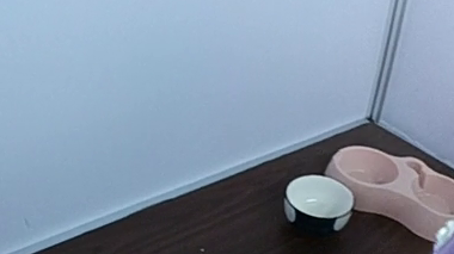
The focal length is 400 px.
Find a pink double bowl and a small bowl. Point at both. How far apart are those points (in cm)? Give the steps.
Pink double bowl: at (393, 187), depth ≈ 70.2 cm
Small bowl: at (319, 203), depth ≈ 68.9 cm
Gap in the image plane ≈ 14.2 cm
Depth gap = 70.2 - 68.9 = 1.3 cm
Distance = sqrt(gap in the image plane^2 + depth gap^2) = sqrt(14.2^2 + 1.3^2) = 14.3 cm
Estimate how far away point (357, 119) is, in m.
1.04
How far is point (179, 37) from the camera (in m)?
0.60
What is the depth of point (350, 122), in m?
1.02
